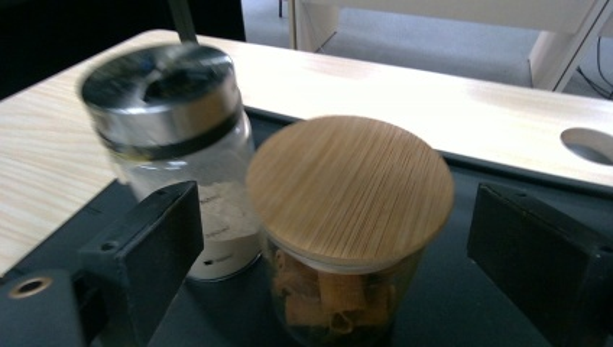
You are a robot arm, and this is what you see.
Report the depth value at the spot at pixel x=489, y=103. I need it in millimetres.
Approximately 360 millimetres.
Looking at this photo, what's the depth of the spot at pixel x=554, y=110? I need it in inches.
It's roughly 14 inches from the lens.
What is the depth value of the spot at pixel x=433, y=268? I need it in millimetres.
202 millimetres from the camera.
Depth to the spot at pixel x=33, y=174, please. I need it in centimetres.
About 29 centimetres.
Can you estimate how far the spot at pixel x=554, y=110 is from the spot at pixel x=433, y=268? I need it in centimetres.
The distance is about 27 centimetres.
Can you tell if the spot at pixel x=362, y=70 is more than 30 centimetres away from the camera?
yes
